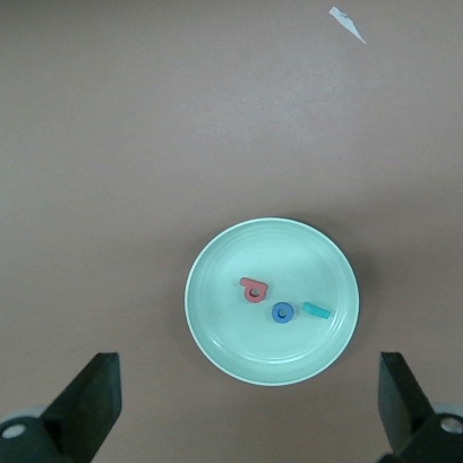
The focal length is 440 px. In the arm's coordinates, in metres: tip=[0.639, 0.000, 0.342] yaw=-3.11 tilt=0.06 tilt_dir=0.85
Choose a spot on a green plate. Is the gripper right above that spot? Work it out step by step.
Green plate: at (279, 253)
Going straight down, the gripper lands at: (281, 210)
Gap right in the picture ≈ -0.004 m
Gap up in the picture ≈ -0.049 m
Picture right, in the arm's axes = (cos(yaw), sin(yaw)) = (cos(-3.11), sin(-3.11)) = (-1.000, -0.032)
Picture up, in the arm's axes = (-sin(yaw), cos(yaw)) = (0.032, -1.000)
Move = gap right × picture right + gap up × picture up = -0.004 × (-1.000, -0.032) + (-0.049) × (0.032, -1.000) = (0.002, 0.049) m
Target = tip + move = (0.639, 0.000) + (0.002, 0.049) = (0.641, 0.049) m
Distance to move = √(0.002² + 0.049²) = 0.049 m
Lined up (within 0.02 m)? 0.049 ≥ 0.02, so no
